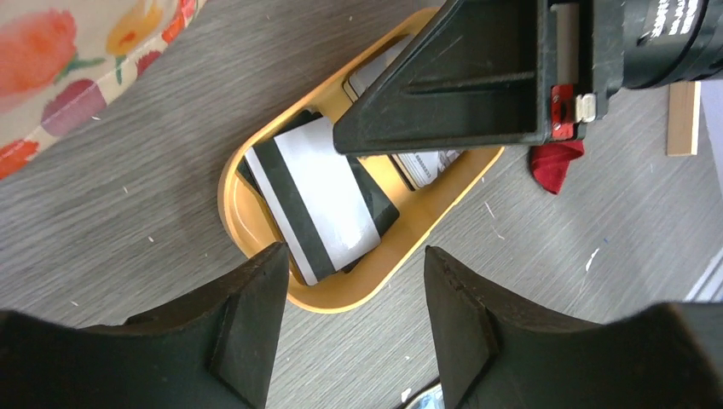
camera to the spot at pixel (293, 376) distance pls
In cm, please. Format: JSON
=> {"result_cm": 22.3}
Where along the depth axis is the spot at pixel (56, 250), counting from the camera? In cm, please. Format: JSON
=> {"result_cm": 16.9}
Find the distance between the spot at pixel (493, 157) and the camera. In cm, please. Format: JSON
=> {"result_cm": 23.6}
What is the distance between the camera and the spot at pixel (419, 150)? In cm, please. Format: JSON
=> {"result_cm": 14.7}
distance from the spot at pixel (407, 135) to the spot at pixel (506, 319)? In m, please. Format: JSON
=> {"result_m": 0.093}
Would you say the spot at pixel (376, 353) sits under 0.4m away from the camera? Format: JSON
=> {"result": true}
